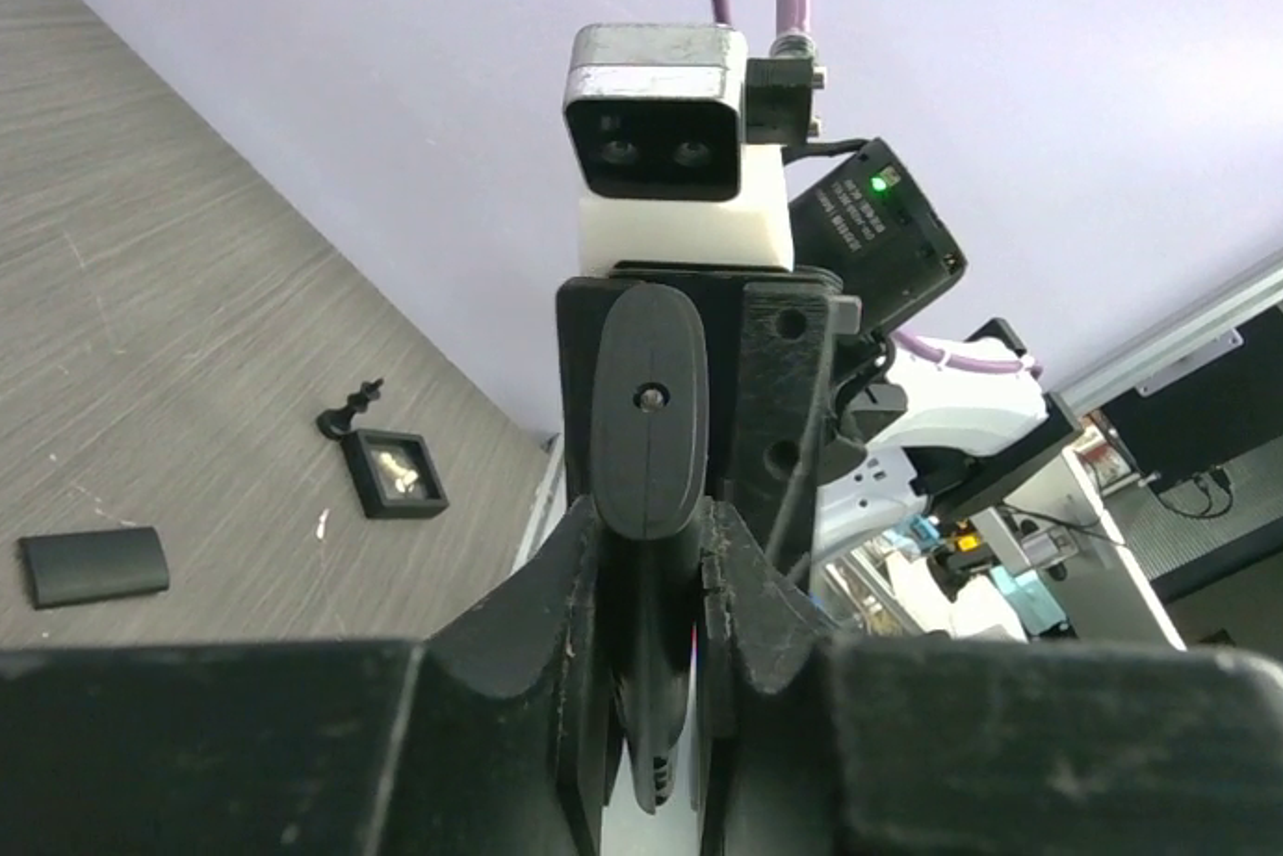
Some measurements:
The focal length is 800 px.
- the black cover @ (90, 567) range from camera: 16.3 inches
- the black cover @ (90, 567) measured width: 1.4 inches
